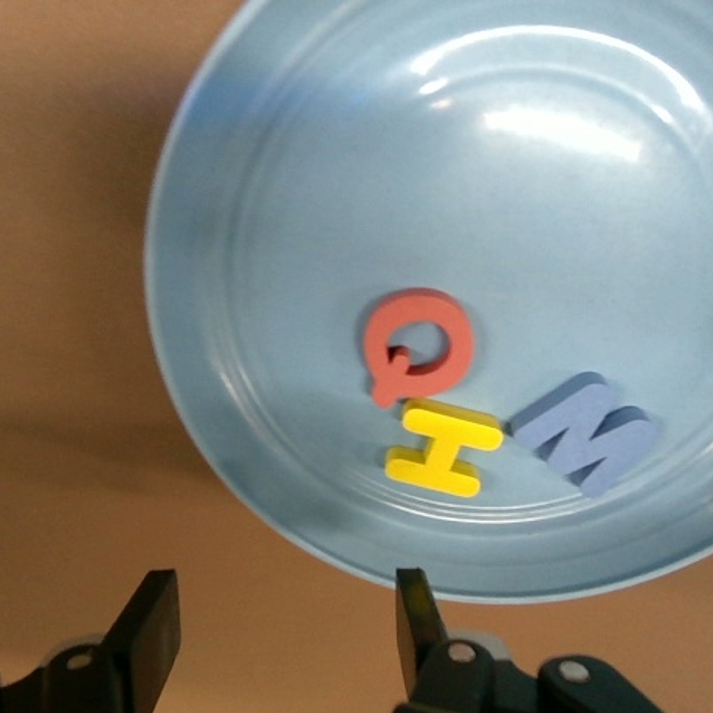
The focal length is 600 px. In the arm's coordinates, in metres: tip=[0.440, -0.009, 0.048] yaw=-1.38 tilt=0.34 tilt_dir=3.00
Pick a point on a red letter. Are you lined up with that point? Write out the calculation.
Red letter: at (413, 306)
Spot straight below the gripper: (302, 517)
Gap right in the image ~ 0.032 m
Gap up in the image ~ 0.068 m
Image right, in the arm's axes = (cos(yaw), sin(yaw)) = (cos(-1.38), sin(-1.38)) = (0.190, -0.982)
Image up, in the arm's axes = (-sin(yaw), cos(yaw)) = (0.982, 0.190)
Move = gap right * image right + gap up * image up = 0.032 * (0.190, -0.982) + 0.068 * (0.982, 0.190) = (0.073, -0.019) m
Goal = tip + move = (0.440, -0.009) + (0.073, -0.019) = (0.513, -0.028) m
Distance to move = sqrt(0.073**2 + (-0.019)**2) = 0.075 m
Lined up (within 0.02 m)? 0.075 >= 0.02, so no
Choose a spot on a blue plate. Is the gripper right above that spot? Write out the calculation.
Blue plate: at (592, 169)
Spot straight below the gripper: (302, 517)
Gap right in the image ~ 0.077 m
Gap up in the image ~ 0.105 m
Image right, in the arm's axes = (cos(yaw), sin(yaw)) = (cos(-1.38), sin(-1.38)) = (0.190, -0.982)
Image up, in the arm's axes = (-sin(yaw), cos(yaw)) = (0.982, 0.190)
Move = gap right * image right + gap up * image up = 0.077 * (0.190, -0.982) + 0.105 * (0.982, 0.190) = (0.118, -0.056) m
Goal = tip + move = (0.440, -0.009) + (0.118, -0.056) = (0.558, -0.065) m
Distance to move = sqrt(0.118**2 + (-0.056)**2) = 0.131 m
Lined up (within 0.02 m)? 0.131 >= 0.02, so no
